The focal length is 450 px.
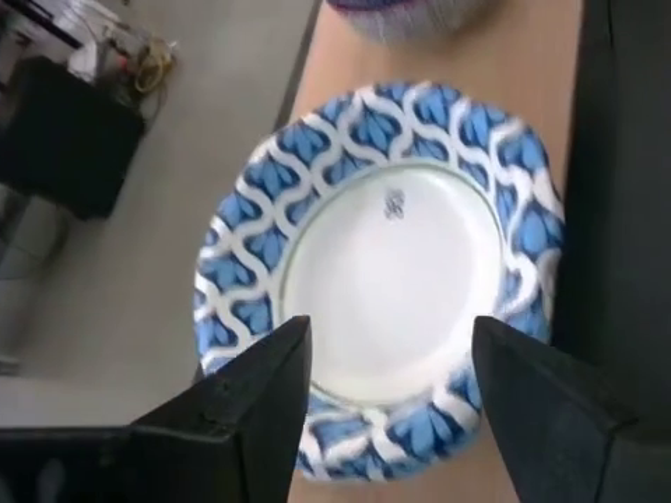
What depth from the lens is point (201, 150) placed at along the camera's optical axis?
2.232 meters

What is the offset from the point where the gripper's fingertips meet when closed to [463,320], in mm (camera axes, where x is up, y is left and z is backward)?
(-14, -50, -114)

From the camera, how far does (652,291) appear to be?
1.015ft

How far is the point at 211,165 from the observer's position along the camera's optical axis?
2146mm

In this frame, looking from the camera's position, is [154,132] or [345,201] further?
[154,132]

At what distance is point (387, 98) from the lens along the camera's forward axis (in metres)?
0.225

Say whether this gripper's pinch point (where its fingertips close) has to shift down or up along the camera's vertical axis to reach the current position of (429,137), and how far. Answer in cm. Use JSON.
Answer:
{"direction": "up", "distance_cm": 7.6}

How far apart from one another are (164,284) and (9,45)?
213.6 cm

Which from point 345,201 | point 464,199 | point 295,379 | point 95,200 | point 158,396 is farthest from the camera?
point 95,200

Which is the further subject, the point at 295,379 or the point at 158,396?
the point at 158,396

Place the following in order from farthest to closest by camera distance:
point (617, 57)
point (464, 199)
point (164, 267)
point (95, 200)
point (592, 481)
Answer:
1. point (95, 200)
2. point (164, 267)
3. point (617, 57)
4. point (464, 199)
5. point (592, 481)

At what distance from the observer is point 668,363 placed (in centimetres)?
29.1

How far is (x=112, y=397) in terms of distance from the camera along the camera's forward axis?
1993 mm

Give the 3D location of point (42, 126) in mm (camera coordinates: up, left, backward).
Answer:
(593, 1388, -2186)

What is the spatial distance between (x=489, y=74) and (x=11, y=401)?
2.976 metres

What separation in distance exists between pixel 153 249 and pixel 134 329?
1.246ft

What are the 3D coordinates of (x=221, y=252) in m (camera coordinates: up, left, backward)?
(-0.001, 0.063, -0.254)

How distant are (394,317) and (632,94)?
0.291 m

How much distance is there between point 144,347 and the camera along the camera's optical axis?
1.982 m

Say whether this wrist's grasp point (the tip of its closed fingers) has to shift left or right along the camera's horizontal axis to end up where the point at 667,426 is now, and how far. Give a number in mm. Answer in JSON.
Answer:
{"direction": "right", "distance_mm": 29}

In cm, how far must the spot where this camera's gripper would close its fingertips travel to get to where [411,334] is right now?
13.2

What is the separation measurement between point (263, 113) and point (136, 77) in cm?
131.4

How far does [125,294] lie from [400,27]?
2.214 m

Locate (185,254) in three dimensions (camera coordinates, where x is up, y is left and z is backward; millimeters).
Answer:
(-16, 664, -2031)

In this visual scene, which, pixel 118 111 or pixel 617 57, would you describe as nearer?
pixel 617 57

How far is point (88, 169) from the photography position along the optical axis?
93.83 inches

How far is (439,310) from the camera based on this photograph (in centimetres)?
23.3
